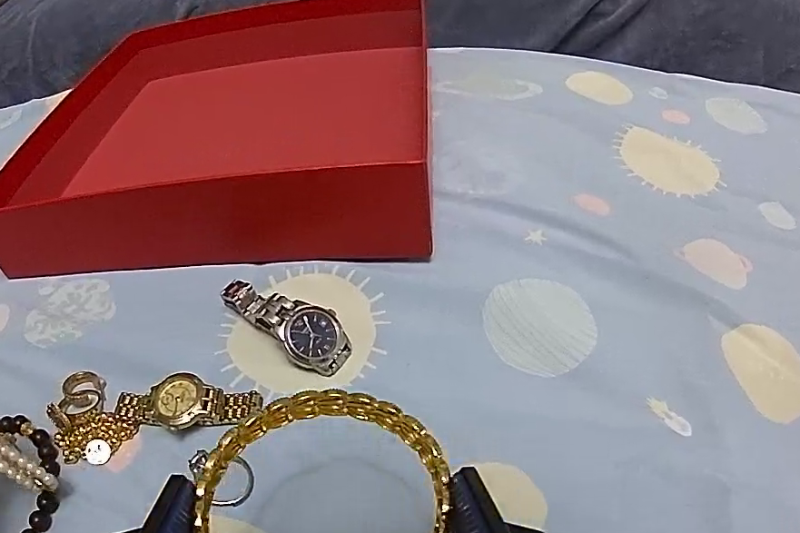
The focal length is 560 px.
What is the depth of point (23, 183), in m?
0.297
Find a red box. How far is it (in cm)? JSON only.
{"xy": [264, 133], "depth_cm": 33.0}
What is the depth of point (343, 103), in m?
0.337
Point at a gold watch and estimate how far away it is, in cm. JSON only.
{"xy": [179, 404], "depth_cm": 20.0}
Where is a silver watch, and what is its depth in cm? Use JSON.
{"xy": [310, 334], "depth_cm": 21.1}
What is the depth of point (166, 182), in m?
0.223
